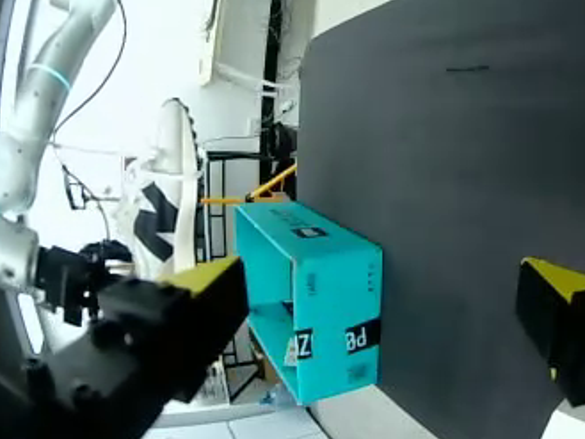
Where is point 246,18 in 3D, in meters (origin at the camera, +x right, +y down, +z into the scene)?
(-0.507, -1.833, 3.146)

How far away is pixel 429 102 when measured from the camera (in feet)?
1.52

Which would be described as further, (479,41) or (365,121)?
(365,121)

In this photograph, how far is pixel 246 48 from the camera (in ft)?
10.61

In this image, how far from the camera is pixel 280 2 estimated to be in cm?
320.9

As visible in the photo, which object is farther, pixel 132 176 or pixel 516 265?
pixel 132 176

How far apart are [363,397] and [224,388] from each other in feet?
4.94

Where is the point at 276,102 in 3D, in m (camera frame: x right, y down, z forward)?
(-0.168, -1.080, 3.382)

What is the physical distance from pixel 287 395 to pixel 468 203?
3.21 meters

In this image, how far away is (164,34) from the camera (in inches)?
113.50

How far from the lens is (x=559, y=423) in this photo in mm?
179

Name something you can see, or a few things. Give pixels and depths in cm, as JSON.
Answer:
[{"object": "distant teal shoebox", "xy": [315, 294], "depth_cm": 57.1}]

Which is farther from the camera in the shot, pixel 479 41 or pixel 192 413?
pixel 192 413

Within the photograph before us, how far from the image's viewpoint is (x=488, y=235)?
395 mm

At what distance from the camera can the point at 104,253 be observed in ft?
8.22

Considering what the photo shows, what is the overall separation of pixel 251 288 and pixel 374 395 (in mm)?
1692

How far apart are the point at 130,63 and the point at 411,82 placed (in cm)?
304.6

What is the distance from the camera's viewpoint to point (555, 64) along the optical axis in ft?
0.91
